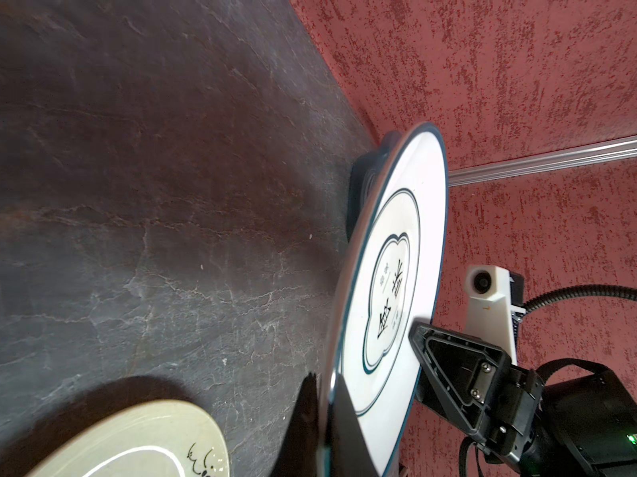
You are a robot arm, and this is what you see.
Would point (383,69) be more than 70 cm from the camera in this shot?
nope
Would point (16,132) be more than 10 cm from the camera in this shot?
yep
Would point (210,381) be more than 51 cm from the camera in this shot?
nope
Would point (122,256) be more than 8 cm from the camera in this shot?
yep
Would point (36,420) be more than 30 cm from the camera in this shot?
nope
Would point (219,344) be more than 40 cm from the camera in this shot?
nope
